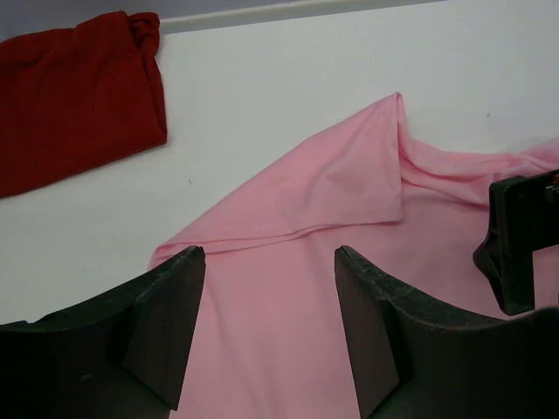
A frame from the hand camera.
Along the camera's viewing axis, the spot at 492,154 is 37.0 cm out.
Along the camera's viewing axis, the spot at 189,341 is 13.2 cm out.
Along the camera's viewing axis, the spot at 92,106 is 42.5 cm out.
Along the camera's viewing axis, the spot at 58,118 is 42.5 cm out.
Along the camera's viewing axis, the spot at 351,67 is 44.4 cm out.
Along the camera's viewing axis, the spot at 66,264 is 38.5 cm out.
